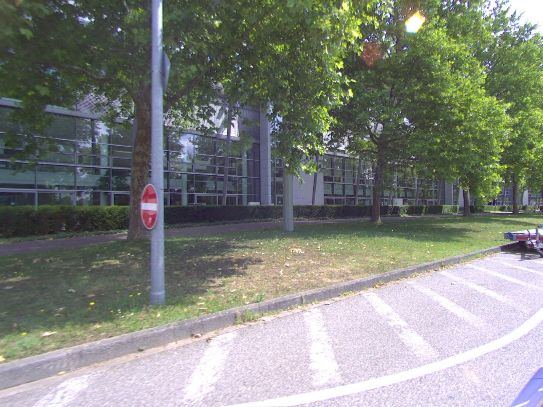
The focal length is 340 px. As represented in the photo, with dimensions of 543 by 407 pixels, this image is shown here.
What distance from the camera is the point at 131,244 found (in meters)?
10.4

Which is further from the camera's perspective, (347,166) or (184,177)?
(347,166)

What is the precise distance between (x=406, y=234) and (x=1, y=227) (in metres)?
17.7

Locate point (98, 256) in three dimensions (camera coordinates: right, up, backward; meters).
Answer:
(-4.54, -1.34, -9.02)

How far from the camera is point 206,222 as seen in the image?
20.8 m

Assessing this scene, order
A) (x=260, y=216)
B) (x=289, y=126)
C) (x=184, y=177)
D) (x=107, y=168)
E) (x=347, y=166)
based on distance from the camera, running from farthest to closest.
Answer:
(x=347, y=166) > (x=184, y=177) > (x=107, y=168) > (x=260, y=216) > (x=289, y=126)

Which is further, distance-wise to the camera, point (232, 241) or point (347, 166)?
point (347, 166)

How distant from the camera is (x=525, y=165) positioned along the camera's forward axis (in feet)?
86.6

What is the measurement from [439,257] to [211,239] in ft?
25.1

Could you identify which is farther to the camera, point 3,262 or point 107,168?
point 107,168

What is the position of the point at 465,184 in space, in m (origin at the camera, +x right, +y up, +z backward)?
(9.47, 0.90, -16.10)

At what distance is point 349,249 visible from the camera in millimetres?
9710

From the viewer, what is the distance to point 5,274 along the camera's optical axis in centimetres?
714

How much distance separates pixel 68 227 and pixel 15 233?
2.06 m

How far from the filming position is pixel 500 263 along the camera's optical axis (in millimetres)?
8441

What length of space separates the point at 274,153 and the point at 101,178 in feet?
85.2

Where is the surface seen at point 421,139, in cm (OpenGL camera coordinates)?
(647, 263, -1431)

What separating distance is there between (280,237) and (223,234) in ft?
12.0

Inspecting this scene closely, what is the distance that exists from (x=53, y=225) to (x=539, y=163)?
3126 cm

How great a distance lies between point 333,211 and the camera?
28.2 m

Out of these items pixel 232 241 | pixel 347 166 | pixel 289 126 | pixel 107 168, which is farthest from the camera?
pixel 347 166

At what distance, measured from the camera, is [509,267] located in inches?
308

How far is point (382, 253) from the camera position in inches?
369
